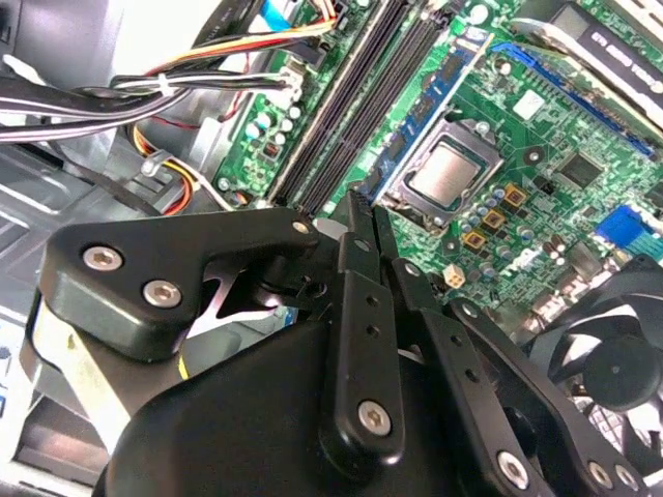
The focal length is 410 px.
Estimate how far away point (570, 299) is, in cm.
28.7
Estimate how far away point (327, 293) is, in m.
0.109
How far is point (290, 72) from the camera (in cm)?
20.5
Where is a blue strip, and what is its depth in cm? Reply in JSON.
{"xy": [272, 16], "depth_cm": 17.7}
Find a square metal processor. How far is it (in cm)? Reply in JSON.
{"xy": [448, 173], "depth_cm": 24.4}
